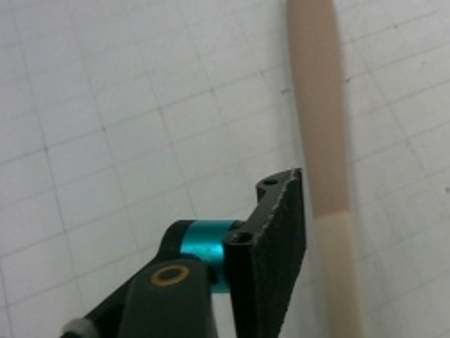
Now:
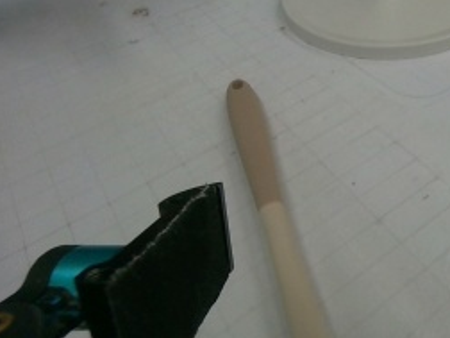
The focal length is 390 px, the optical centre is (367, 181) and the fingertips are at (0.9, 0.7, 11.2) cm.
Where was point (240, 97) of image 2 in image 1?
[310, 1]
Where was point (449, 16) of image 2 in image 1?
out of view
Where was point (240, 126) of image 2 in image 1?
[302, 52]
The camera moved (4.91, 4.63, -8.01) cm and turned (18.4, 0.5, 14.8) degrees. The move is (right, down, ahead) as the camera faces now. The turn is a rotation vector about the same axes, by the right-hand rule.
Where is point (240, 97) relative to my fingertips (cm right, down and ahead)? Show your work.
In image 1: (310, 1)
Lens distortion: small
With the camera's turn undone = (310, 1) rotated by (-18.4, -0.5, -14.8) degrees = (286, 155)
Parallax in y = 155 − 97 = 58 px
Pixels from centre = 155 − 181 = -26 px
Depth = (focal length × move down − pixels from centre × move ahead) ÷ parallax = (390 × 4.63 − (-26) × (-8.01)) ÷ 58 = (1805.7 − 208.26) ÷ 58 = 1597.44 ÷ 58 = 27.5 cm
Right of the camera = (x − centre x) × depth ÷ focal length = (240 − 367) × 27.5 ÷ 390 = -9.0 cm
Down from the camera = (y − centre y) × depth ÷ focal length = (97 − 181) × 27.5 ÷ 390 = -5.9 cm
From the fingertips = (right, down, depth) − fingertips = (-9.0, -5.9, 27.5) − (0.9, 0.7, 11.2) = (-9.9, -6.6, 16.3) cm
If I closed now, would that point be between the fingertips? no
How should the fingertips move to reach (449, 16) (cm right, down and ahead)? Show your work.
In image 1: out of view, so can't triangulate
Depth ≈ 32.3 cm
Right of the camera = (x − centre x) × depth ÷ focal length = (449 − 367) × 32.3 ÷ 390 = 6.8 cm
Down from the camera = (y − centre y) × depth ÷ focal length = (16 − 181) × 32.3 ÷ 390 = -13.7 cm
From the fingertips = (right, down, depth) − fingertips = (6.8, -13.7, 32.3) − (0.9, 0.7, 11.2) = (5.9, -14.4, 21.1) cm
If I closed now, would that point be between the fingertips? no
